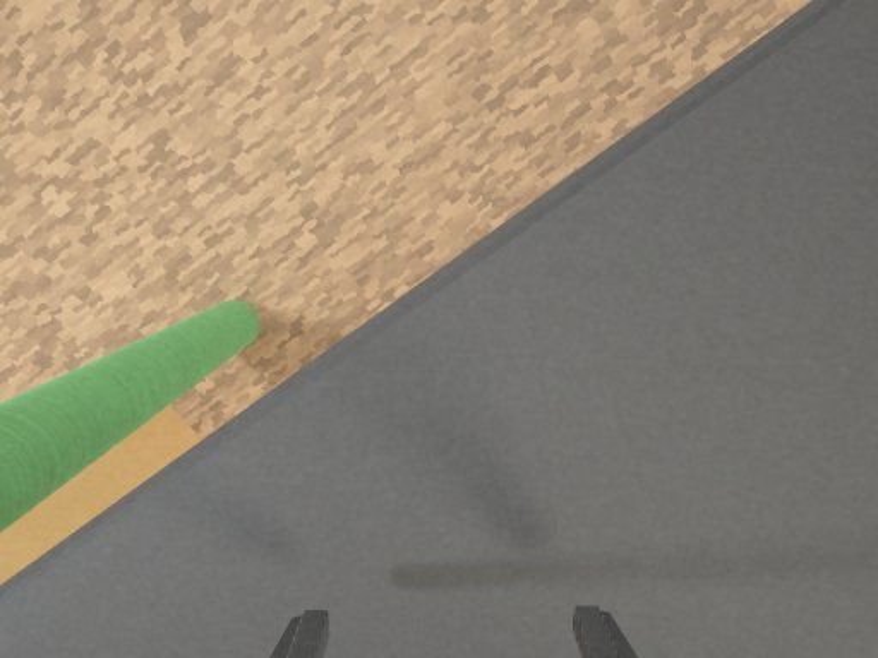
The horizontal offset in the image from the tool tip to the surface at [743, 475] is 3.3 inches to the right.
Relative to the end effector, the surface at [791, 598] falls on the right.
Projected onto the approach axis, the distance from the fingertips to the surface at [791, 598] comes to 0.8 inches.
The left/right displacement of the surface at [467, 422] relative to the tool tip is 0.2 inches to the right.
